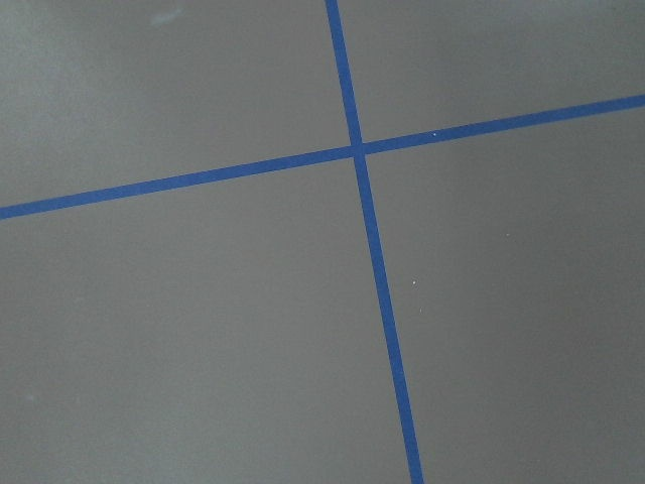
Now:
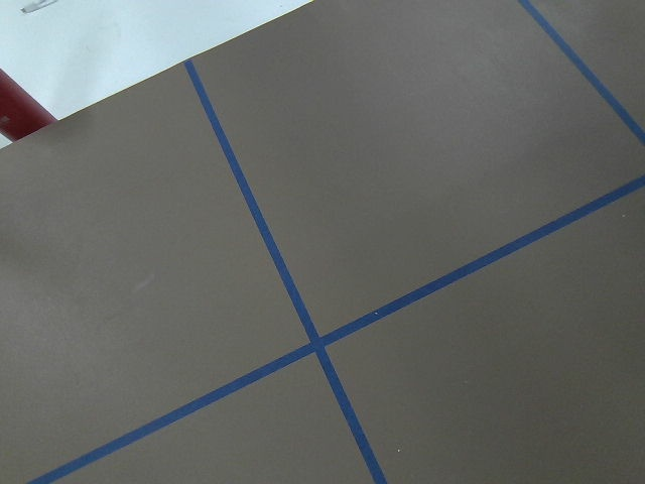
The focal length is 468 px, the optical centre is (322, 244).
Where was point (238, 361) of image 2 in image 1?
[262, 142]
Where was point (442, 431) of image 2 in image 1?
[464, 275]
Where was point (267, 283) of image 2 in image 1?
[317, 62]
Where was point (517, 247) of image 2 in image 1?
[616, 108]
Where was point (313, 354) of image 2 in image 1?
[351, 159]
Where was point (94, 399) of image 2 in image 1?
[86, 137]
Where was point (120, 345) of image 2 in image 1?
[126, 84]
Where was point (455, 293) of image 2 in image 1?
[528, 138]
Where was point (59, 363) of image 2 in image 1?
[49, 84]
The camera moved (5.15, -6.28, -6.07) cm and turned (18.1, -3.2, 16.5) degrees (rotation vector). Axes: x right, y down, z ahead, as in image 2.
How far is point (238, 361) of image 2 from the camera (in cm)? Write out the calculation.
In image 1: (262, 142)
Lens distortion: small
Corrected for the turn = (262, 142) rotated by (-18.1, 3.2, -16.5) degrees = (284, 307)
Parallax in y = 307 - 361 = -54 px
Pixels from centre = 307 - 244 = 63 px
Depth = (focal length * move down - pixels from centre * move ahead) / parallax = (468 * (-6.28) - 63 * (-6.07)) / (-54) = (-2939.04 - (-382.41)) / (-54) = -2556.63 / (-54) = 47.3 cm
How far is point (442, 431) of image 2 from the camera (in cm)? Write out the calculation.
In image 1: (464, 275)
Lens distortion: small
Corrected for the turn = (464, 275) rotated by (-18.1, 3.2, -16.5) degrees = (528, 381)
Parallax in x = 528 - 442 = 86 px
Pixels from centre = 528 - 322 = 206 px
Depth = (focal length * move right - pixels from centre * move ahead) / parallax = (468 * 5.15 - 206 * (-6.07)) / 86 = (2410.2 - (-1250.42)) / 86 = 3660.62 / 86 = 42.6 cm
